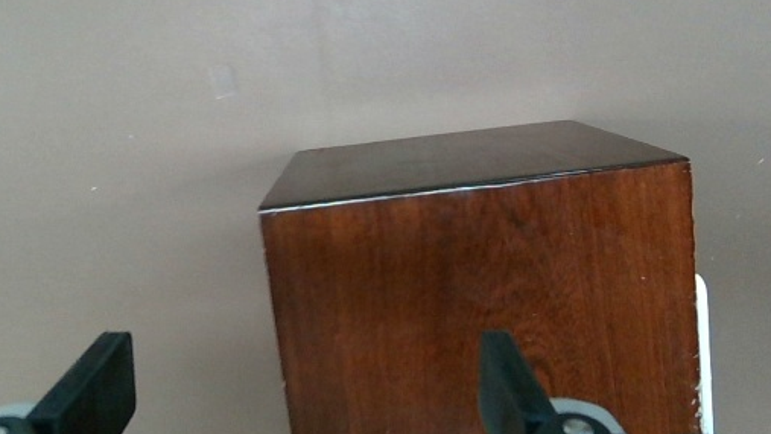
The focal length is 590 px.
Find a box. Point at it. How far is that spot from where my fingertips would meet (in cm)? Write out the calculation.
Where the fingertips would meet: at (303, 356), depth ≈ 16.4 cm
Box: at (488, 294), depth ≈ 35.3 cm
Forward = object depth − fingertip depth = 35.3 − 16.4 = 18.9 cm
Right of the fingertips ≈ 9.9 cm
Down from the fingertips ≈ 3.5 cm
Distance = √(forward² + right² + down²) = √(18.9² + 9.9² + 3.5²) = 21.6 cm
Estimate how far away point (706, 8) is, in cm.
52.7
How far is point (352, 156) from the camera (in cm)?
50.1
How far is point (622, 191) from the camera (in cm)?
34.3
